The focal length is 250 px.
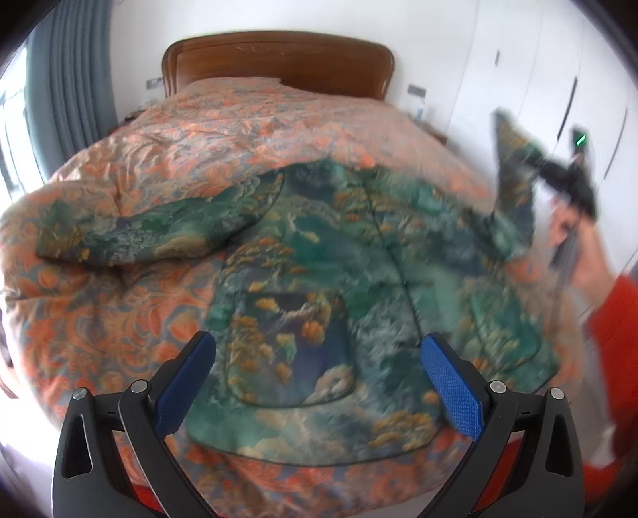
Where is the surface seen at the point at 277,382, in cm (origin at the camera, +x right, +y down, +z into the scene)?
(-4.1, 12.5, 23.3)

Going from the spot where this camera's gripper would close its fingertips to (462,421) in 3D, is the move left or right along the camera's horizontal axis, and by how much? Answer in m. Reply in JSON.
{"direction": "right", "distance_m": 0.053}

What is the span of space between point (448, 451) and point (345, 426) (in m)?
0.130

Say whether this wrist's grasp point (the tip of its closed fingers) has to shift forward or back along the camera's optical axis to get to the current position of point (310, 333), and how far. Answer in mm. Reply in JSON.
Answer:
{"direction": "forward", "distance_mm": 144}

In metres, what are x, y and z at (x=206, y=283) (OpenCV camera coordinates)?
(-0.164, 0.030, 0.340)

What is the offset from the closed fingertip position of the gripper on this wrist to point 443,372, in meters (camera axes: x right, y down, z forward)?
(0.053, 0.011, -0.044)

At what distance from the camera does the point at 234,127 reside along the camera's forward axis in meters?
0.785

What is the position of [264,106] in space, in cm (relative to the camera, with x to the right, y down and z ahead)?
(-27.2, -81.3, 106.7)

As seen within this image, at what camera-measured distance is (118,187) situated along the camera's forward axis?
0.463m

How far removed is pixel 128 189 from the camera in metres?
0.469

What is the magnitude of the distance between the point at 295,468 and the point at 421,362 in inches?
7.32

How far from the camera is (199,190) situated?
1.563 feet

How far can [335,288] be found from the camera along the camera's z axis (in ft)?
1.065

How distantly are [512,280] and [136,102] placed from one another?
8.697ft

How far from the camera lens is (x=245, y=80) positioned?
47.59 inches

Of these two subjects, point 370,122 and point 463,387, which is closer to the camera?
point 463,387

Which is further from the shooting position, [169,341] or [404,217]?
[404,217]

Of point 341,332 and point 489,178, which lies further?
point 489,178

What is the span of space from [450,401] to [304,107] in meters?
1.376

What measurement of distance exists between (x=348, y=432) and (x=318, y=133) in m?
0.891

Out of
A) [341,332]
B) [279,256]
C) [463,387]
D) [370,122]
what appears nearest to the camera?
[463,387]

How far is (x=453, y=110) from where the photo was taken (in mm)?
1864

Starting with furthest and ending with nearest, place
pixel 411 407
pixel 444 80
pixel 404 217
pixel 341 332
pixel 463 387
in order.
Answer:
pixel 444 80, pixel 404 217, pixel 341 332, pixel 411 407, pixel 463 387

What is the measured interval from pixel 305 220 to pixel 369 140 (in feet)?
2.007

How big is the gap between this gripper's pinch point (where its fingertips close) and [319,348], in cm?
14.5

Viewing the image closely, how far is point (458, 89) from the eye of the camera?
169.4cm

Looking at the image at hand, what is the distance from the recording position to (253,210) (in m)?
0.412
